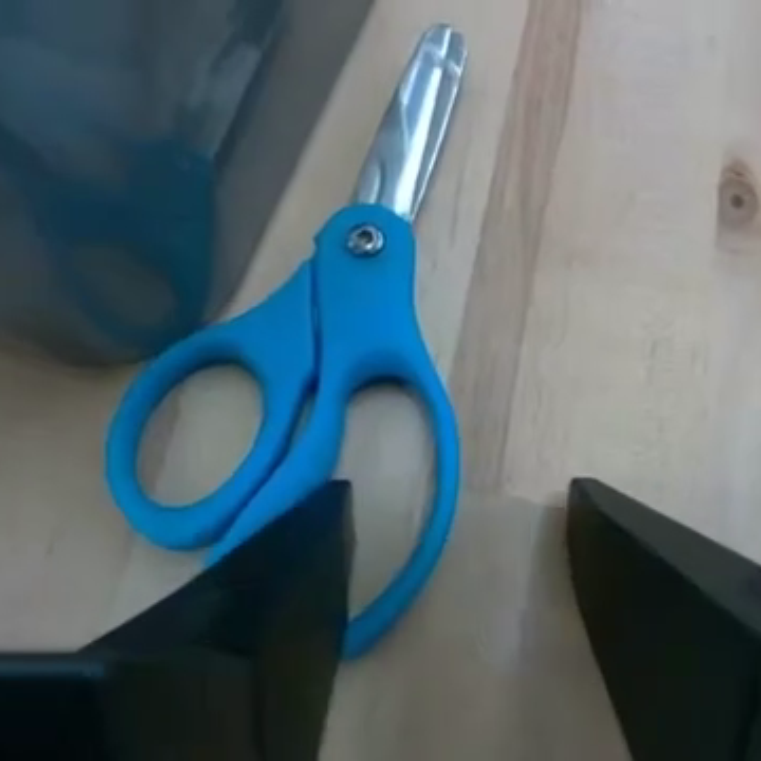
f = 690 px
From the end effector fingertips to the blue-handled scissors near (318, 402) it is 0.029 m.
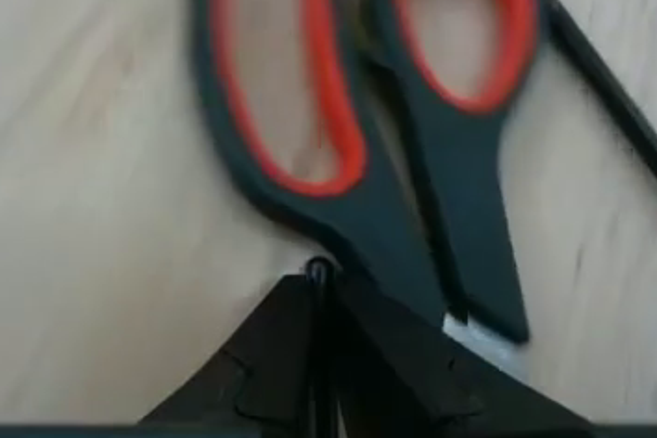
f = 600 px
From the end effector fingertips to the pivot near (322, 277) it is 0.005 m.
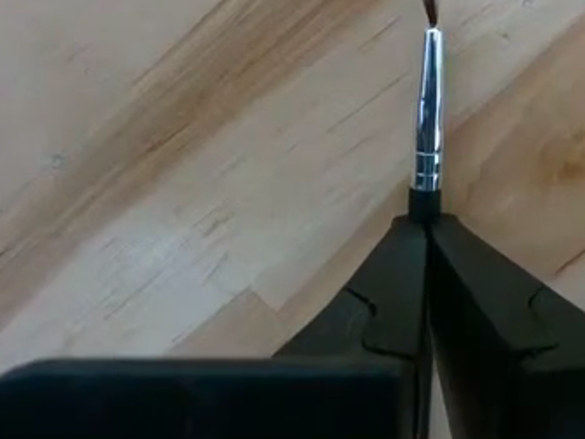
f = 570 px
From the end effector fingertips to the metal ferrule near (425, 175) it is 0.012 m.
